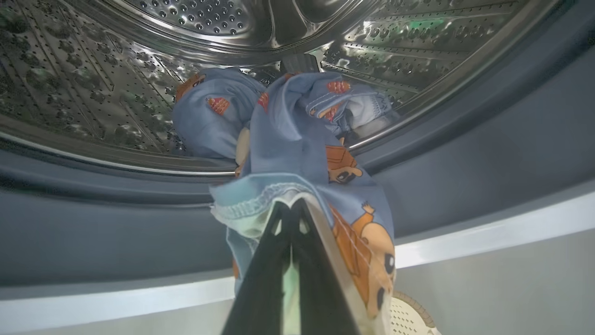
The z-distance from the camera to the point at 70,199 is 0.13m.
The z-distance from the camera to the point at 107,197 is 0.14m.
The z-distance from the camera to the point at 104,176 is 0.14m.
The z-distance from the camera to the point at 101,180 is 0.14m.
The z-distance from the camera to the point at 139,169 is 0.16m.
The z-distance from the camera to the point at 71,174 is 0.13m.
